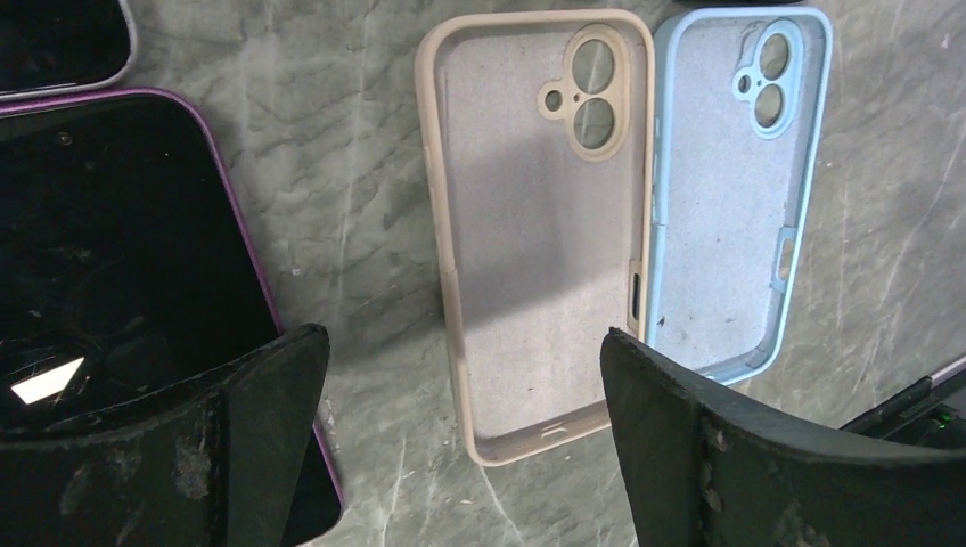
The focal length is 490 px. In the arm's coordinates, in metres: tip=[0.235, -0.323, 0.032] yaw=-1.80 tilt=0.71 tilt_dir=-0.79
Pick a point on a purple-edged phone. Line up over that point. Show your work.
Purple-edged phone: at (136, 301)
Going straight down, the gripper lands at: (444, 316)
Offset right in the picture ≈ -0.082 m
Offset up in the picture ≈ 0.019 m
Picture right, in the arm's axes = (cos(yaw), sin(yaw)) = (cos(-1.80), sin(-1.80)) = (-0.227, -0.974)
Picture up, in the arm's axes = (-sin(yaw), cos(yaw)) = (0.974, -0.227)
Move = offset right · picture right + offset up · picture up = -0.082 · (-0.227, -0.974) + 0.019 · (0.974, -0.227) = (0.037, 0.076) m
Goal = tip + move = (0.235, -0.323) + (0.037, 0.076) = (0.272, -0.247) m
Distance to move = √(0.037² + 0.076²) = 0.085 m
Lined up to begin with (within 0.02 m)? 0.085 ≥ 0.02, so no
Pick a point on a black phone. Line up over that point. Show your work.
Black phone: at (68, 42)
Going straight down, the gripper lands at: (444, 316)
Offset right in the picture ≈ -0.084 m
Offset up in the picture ≈ 0.077 m
Picture right, in the arm's axes = (cos(yaw), sin(yaw)) = (cos(-1.80), sin(-1.80)) = (-0.227, -0.974)
Picture up, in the arm's axes = (-sin(yaw), cos(yaw)) = (0.974, -0.227)
Move = offset right · picture right + offset up · picture up = -0.084 · (-0.227, -0.974) + 0.077 · (0.974, -0.227) = (0.094, 0.064) m
Goal = tip + move = (0.235, -0.323) + (0.094, 0.064) = (0.329, -0.259) m
Distance to move = √(0.094² + 0.064²) = 0.114 m
Lined up to begin with (within 0.02 m)? 0.114 ≥ 0.02, so no
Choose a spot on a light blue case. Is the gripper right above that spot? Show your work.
Light blue case: at (733, 160)
Going straight down, the gripper lands at: (444, 316)
Offset right in the picture ≈ 0.118 m
Offset up in the picture ≈ 0.048 m
Picture right, in the arm's axes = (cos(yaw), sin(yaw)) = (cos(-1.80), sin(-1.80)) = (-0.227, -0.974)
Picture up, in the arm's axes = (-sin(yaw), cos(yaw)) = (0.974, -0.227)
Move = offset right · picture right + offset up · picture up = 0.118 · (-0.227, -0.974) + 0.048 · (0.974, -0.227) = (0.020, -0.126) m
Goal = tip + move = (0.235, -0.323) + (0.020, -0.126) = (0.255, -0.449) m
Distance to move = √(0.020² + (-0.126)²) = 0.128 m
Lined up (within 0.02 m)? 0.128 ≥ 0.02, so no
